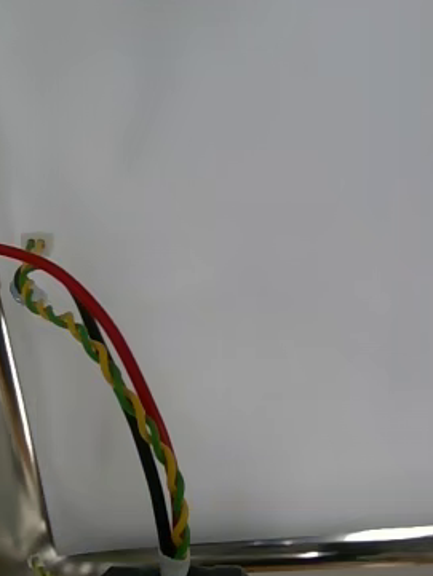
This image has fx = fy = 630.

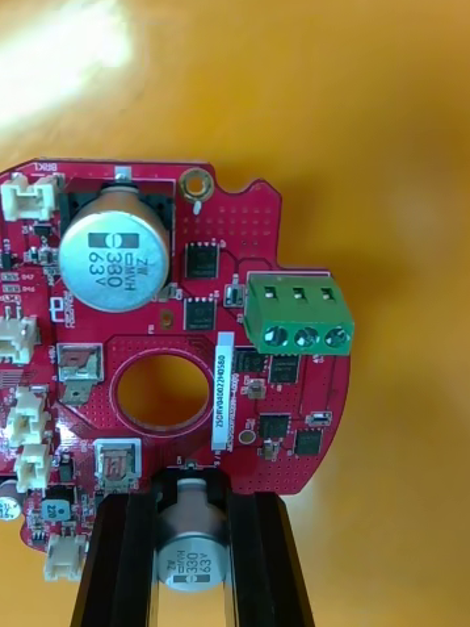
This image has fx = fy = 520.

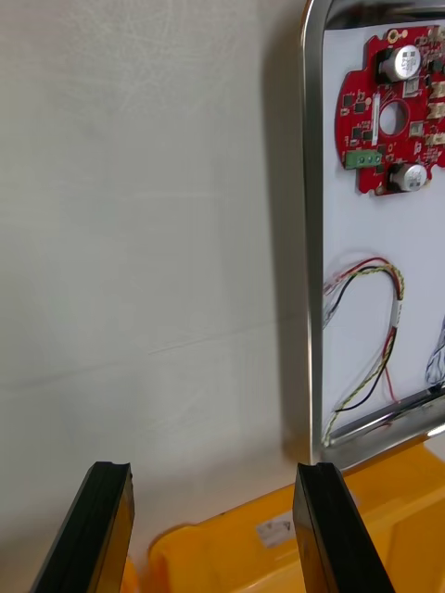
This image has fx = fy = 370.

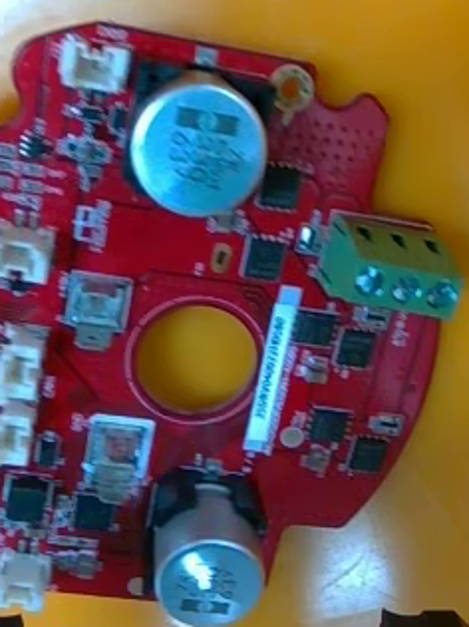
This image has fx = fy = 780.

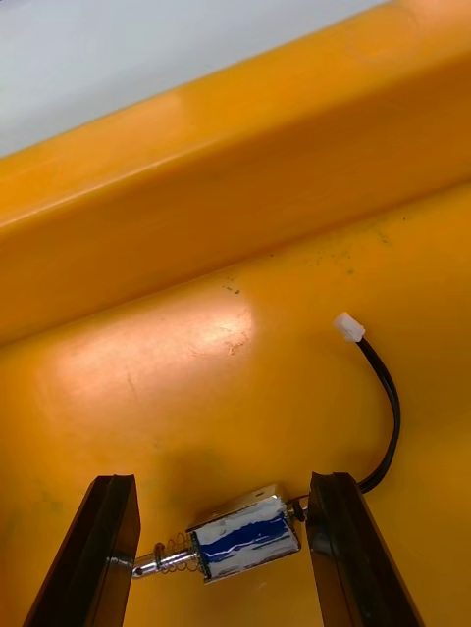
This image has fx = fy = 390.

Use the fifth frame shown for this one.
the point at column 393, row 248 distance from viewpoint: 0.126m
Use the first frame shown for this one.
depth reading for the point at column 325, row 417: 0.210m
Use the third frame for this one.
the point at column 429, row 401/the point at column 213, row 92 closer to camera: The point at column 213, row 92
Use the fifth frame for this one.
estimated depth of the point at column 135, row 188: 0.072m
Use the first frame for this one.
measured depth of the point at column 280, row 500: 0.222m
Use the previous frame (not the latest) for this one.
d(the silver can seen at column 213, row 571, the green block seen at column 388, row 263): 0.051m
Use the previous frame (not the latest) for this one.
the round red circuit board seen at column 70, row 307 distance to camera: 0.112m
